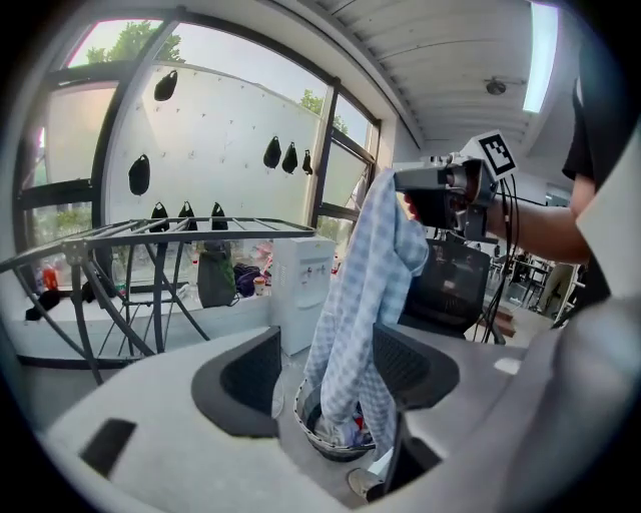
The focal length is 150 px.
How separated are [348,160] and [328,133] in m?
0.494

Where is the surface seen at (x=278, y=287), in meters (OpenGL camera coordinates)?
(-0.302, -0.224, -0.943)

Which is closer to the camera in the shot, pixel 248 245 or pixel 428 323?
pixel 428 323

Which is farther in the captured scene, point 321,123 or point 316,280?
point 321,123

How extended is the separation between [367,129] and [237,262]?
7.770 ft

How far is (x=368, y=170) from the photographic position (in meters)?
1.942

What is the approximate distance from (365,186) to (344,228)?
2.200ft

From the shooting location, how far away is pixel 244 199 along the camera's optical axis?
1065 mm

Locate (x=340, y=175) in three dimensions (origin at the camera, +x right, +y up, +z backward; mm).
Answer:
(171, 914, -1687)

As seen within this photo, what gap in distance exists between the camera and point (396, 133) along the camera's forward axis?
1.659 metres

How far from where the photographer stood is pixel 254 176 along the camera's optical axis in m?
1.061

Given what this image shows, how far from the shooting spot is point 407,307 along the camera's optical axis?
2.988ft

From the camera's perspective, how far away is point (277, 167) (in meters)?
1.160

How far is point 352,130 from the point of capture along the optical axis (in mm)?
1603

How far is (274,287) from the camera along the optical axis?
0.988m

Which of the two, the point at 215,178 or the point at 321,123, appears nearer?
the point at 215,178

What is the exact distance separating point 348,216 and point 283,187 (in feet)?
2.981
